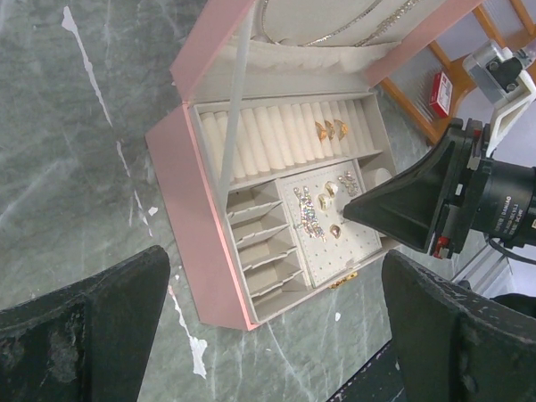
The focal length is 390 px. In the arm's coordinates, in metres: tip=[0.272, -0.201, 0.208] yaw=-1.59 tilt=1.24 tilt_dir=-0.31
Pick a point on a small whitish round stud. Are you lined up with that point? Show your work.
Small whitish round stud: at (331, 187)
Spot straight below the gripper: (115, 276)
Error right in the image: about 0.157 m
Error up in the image: about 0.087 m
Image right, in the arm's axes = (cos(yaw), sin(yaw)) = (cos(-1.59), sin(-1.59)) = (-0.019, -1.000)
Image up, in the arm's axes = (-sin(yaw), cos(yaw)) = (1.000, -0.019)
Move = error right * image right + error up * image up = 0.157 * (-0.019, -1.000) + 0.087 * (1.000, -0.019) = (0.084, -0.159) m
Target = tip + move = (0.272, -0.201) + (0.084, -0.159) = (0.356, -0.360) m
Distance to move = sqrt(0.084^2 + (-0.159)^2) = 0.180 m
Lined up (within 0.02 m)? 0.180 >= 0.02, so no
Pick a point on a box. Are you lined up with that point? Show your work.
Box: at (268, 161)
Spot straight below the gripper: (115, 276)
Error right in the image: about 0.093 m
Error up in the image: about 0.100 m
Image right, in the arm's axes = (cos(yaw), sin(yaw)) = (cos(-1.59), sin(-1.59)) = (-0.019, -1.000)
Image up, in the arm's axes = (-sin(yaw), cos(yaw)) = (1.000, -0.019)
Move = error right * image right + error up * image up = 0.093 * (-0.019, -1.000) + 0.100 * (1.000, -0.019) = (0.098, -0.095) m
Target = tip + move = (0.272, -0.201) + (0.098, -0.095) = (0.370, -0.296) m
Distance to move = sqrt(0.098^2 + (-0.095)^2) = 0.136 m
Lined up (within 0.02 m)? 0.136 >= 0.02, so no
